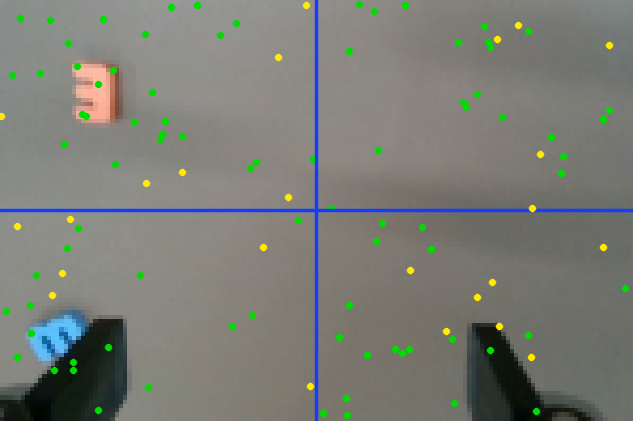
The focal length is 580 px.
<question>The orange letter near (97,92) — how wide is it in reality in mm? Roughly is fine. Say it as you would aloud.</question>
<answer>twenty-four millimetres</answer>
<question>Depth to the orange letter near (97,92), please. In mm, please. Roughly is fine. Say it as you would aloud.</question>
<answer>three hundred eleven millimetres</answer>
